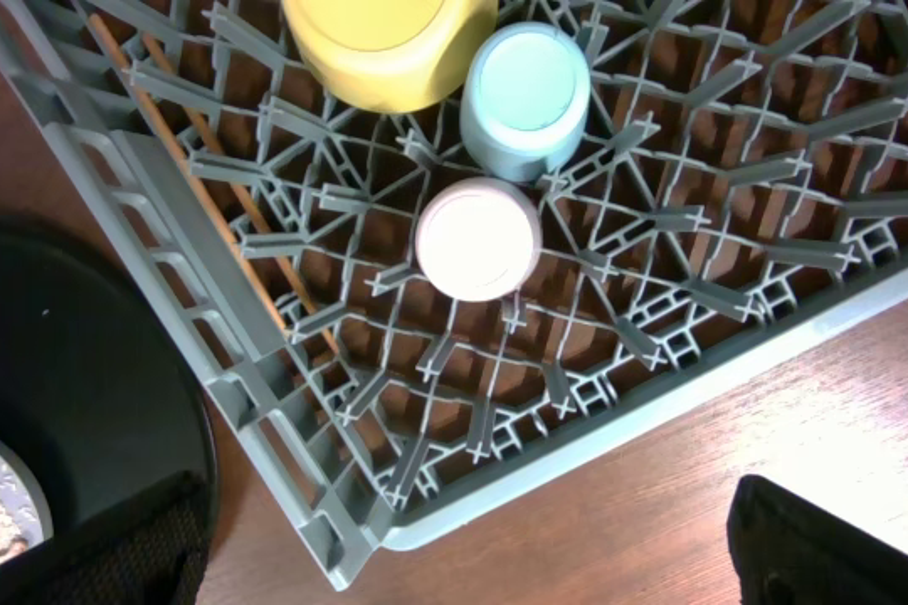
**Question:** Say the large grey lattice dishwasher rack at [759, 210] is blown rightward. Does it drift toward the edge or the middle of the image?
[A] the edge
[B] the middle
**Answer:** [A]

**Question:** Someone directly in front of the camera, looking back at it, wants to face the large grey lattice dishwasher rack at [759, 210]. Should they turn right or left?
[A] right
[B] left
**Answer:** [B]

